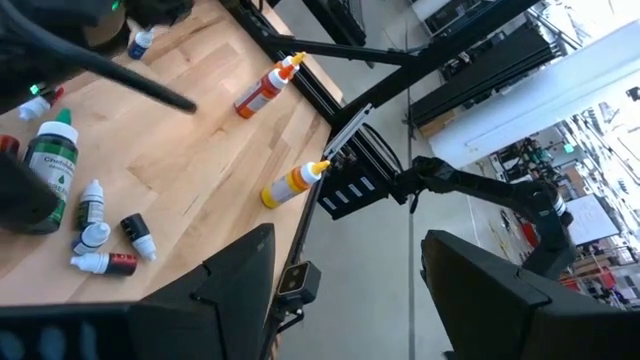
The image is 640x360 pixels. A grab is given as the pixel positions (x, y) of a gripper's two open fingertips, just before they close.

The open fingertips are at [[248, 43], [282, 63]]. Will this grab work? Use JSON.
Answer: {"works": false, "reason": "misses"}

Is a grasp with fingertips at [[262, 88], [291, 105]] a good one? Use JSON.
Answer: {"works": false, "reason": "misses"}

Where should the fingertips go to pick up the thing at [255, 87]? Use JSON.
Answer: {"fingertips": [[263, 66], [286, 94]]}

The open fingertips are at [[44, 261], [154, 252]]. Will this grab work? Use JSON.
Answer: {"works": false, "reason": "blocked"}

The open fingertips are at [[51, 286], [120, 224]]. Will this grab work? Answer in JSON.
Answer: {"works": true}

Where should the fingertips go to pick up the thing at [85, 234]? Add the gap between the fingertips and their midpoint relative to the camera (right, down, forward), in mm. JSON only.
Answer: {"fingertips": [[67, 261], [120, 242]], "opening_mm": 42, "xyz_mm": [-198, 58, 279]}

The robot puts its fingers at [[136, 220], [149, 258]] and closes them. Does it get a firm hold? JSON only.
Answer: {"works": false, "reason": "too_narrow"}

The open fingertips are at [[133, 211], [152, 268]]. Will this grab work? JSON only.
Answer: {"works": true}

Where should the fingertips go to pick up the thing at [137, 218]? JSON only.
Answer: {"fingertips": [[113, 243], [155, 234]]}

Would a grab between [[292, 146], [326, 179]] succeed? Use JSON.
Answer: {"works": false, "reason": "slips"}

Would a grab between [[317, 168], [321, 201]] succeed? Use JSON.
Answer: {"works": false, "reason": "slips"}

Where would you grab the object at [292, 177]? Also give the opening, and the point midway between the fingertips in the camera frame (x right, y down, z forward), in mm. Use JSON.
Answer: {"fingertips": [[288, 160], [324, 190]], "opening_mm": 72, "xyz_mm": [-21, -11, 442]}

